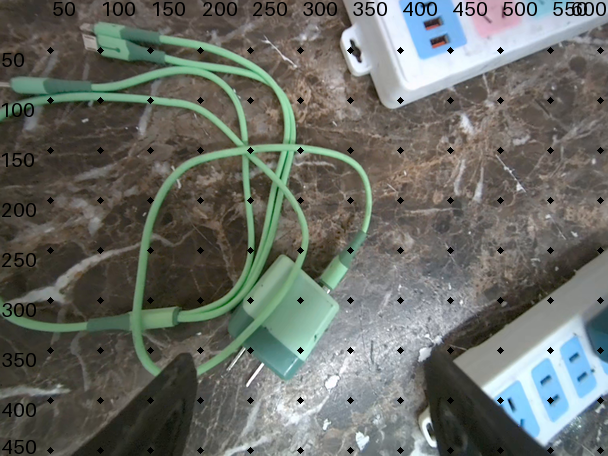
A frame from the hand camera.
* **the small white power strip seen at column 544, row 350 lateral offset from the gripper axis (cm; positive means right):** 14.1
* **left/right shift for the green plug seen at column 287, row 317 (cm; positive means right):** -1.0
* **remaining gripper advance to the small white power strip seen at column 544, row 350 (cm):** 4.6
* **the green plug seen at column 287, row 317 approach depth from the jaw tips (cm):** 3.8
